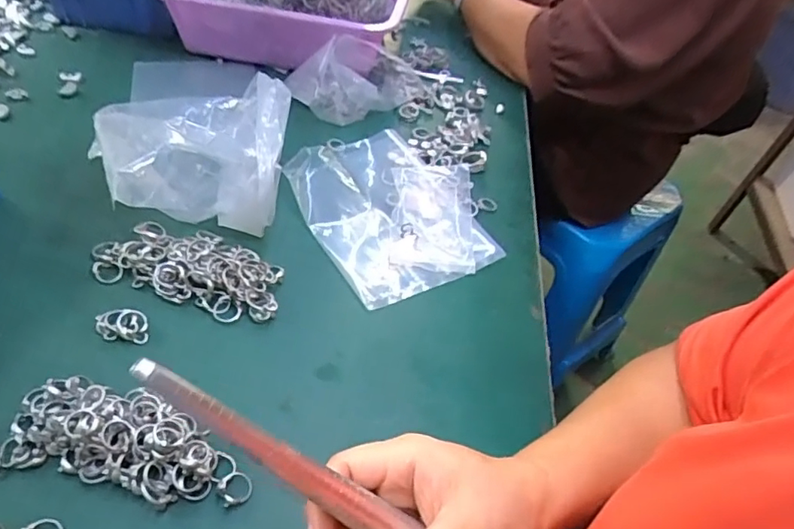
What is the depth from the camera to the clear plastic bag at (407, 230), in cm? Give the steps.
Opposite edges: (328, 142), (399, 301)
Physical size parallel to the image plane ≈ 17.4 cm
Apparent size = √((399 − 328)² + (301 − 142)²) = 174 px
Focal length ≈ 540 px
Distance = focal length × physical size ÷ apparent size = 540 × 17.4 ÷ 174 = 54.0 cm
